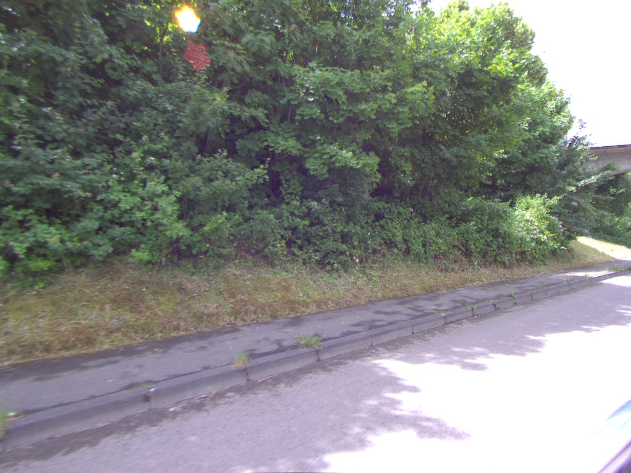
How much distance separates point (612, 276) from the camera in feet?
46.6

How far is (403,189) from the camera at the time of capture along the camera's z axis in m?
12.0

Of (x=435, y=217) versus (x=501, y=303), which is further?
(x=435, y=217)

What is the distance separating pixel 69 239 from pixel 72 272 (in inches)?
18.6

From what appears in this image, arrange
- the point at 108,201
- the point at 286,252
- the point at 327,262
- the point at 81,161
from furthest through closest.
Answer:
the point at 327,262 → the point at 286,252 → the point at 108,201 → the point at 81,161

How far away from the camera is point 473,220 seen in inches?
458

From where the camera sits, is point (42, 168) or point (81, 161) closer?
point (42, 168)

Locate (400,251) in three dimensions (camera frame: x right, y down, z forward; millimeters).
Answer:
(2172, 362, 10230)

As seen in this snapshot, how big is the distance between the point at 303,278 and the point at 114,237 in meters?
3.47

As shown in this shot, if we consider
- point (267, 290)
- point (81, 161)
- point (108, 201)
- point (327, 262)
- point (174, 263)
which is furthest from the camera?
point (327, 262)

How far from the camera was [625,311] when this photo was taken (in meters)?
8.02

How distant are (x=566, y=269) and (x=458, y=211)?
19.2ft

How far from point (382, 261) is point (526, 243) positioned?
7.03m

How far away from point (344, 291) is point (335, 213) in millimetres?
1638

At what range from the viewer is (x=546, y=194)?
15.3 metres

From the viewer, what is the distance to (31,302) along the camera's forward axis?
15.0 feet

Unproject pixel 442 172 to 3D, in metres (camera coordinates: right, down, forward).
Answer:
(3.44, -1.67, 10.80)

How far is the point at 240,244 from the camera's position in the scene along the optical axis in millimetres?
7253

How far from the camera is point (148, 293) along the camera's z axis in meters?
5.35

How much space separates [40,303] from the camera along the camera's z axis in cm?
459

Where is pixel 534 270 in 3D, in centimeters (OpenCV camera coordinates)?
(756, 114, 1393)

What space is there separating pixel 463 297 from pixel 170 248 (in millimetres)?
5985

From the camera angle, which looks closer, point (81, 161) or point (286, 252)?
point (81, 161)
